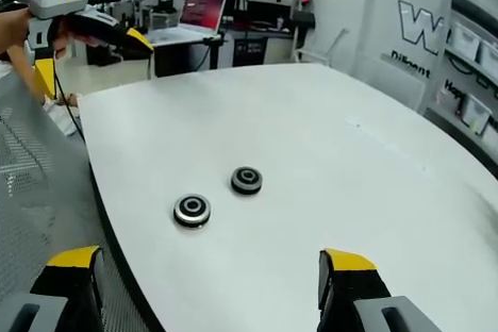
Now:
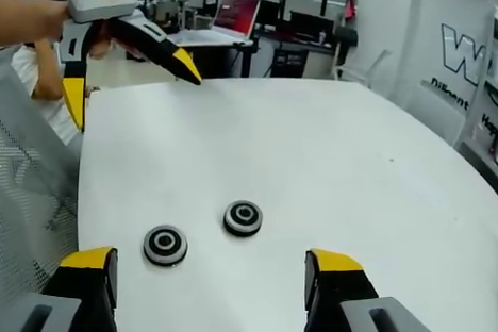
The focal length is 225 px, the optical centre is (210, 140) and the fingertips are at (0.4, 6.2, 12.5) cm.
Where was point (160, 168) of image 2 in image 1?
[160, 150]
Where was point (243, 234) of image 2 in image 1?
[248, 192]
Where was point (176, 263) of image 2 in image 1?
[202, 223]
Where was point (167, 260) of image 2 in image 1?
[195, 220]
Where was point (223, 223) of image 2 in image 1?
[231, 185]
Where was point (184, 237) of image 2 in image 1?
[207, 201]
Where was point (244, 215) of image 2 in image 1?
[247, 177]
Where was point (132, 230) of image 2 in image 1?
[157, 203]
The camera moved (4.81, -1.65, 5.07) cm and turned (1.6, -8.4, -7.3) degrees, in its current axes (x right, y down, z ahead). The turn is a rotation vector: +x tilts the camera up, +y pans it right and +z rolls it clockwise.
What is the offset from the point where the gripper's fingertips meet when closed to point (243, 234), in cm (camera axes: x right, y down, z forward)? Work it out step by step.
Match in image 1: (248, 192)
Lens distortion: small
Corrected for the turn = (248, 192) rotated by (-1.6, 8.4, 7.3) degrees = (276, 207)
Parallax in x = 276 - 243 = 33 px
Pixels from centre = 276 - 210 = 66 px
Depth = (focal length × move right - pixels from centre × move ahead) / parallax = (225 × 4.81 - 66 × 5.07) / 33 = (1082.25 - 334.62) / 33 = 747.63 / 33 = 22.7 cm
Right of the camera ≈ 3.5 cm
Down from the camera ≈ 10.1 cm
Offset = (right, down, depth) - fingertips = (3.5, 10.1, 22.7) - (0.4, 6.2, 12.5) = (3.1, 3.9, 10.2) cm
Between the fingers? no
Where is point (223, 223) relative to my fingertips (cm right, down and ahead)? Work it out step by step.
Match in image 1: (231, 185)
Lens distortion: small
Corrected for the turn = (231, 185) rotated by (-1.6, 8.4, 7.3) degrees = (259, 197)
Parallax in x = 259 - 223 = 36 px
Pixels from centre = 259 - 210 = 49 px
Depth = (focal length × move right - pixels from centre × move ahead) / parallax = (225 × 4.81 - 49 × 5.07) / 36 = (1082.25 - 248.43) / 36 = 833.82 / 36 = 23.2 cm
Right of the camera ≈ 1.4 cm
Down from the camera ≈ 9.0 cm
Offset = (right, down, depth) - fingertips = (1.4, 9.0, 23.2) - (0.4, 6.2, 12.5) = (1.0, 2.8, 10.7) cm
Between the fingers? no
